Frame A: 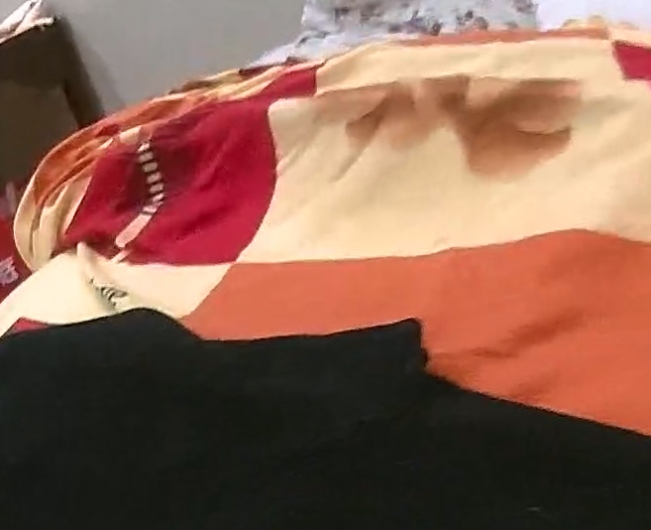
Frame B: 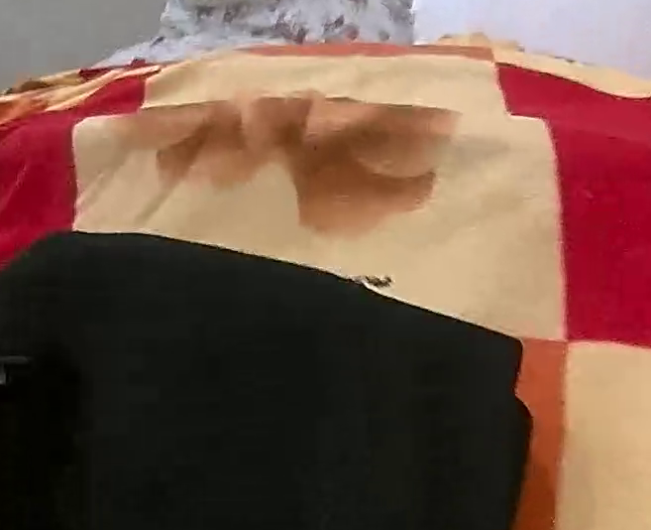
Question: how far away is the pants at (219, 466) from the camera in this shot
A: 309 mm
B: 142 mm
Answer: B

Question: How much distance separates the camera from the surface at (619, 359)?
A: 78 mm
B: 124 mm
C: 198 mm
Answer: C

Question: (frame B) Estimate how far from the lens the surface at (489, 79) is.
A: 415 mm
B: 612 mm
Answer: A

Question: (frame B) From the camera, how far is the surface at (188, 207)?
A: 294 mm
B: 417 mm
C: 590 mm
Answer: A

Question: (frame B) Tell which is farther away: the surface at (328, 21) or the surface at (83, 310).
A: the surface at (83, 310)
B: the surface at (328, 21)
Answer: B

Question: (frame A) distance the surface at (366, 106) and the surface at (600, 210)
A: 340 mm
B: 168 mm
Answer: B

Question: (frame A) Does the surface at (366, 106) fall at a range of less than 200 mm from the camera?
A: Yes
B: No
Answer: B

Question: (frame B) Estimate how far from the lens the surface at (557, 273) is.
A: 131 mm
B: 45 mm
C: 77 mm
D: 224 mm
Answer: D

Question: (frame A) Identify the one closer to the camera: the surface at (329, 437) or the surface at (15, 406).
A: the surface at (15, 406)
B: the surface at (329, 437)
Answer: B

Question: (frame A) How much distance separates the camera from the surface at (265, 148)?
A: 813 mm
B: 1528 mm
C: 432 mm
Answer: C

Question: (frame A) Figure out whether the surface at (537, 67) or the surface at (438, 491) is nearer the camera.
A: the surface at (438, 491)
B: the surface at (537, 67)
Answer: A

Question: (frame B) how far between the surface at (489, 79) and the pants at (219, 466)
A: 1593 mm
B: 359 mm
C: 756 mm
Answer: B

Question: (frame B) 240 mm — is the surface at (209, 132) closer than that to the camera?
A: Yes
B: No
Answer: B

